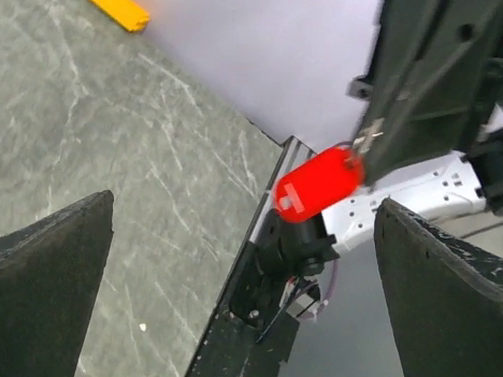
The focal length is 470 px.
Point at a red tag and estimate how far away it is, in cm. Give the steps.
Location: (324, 182)
Edge pixels: (276, 211), (359, 158)
Span in pixels = sqrt((359 - 276)**2 + (211 - 158)**2) = 98 px
True span ~ 4.4 cm
Depth = focal length * true span / span in pixels = 470 * 4.4 / 98 = 21.1 cm
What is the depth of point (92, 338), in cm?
51.7
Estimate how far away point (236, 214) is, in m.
0.736
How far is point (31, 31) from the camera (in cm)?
69.3
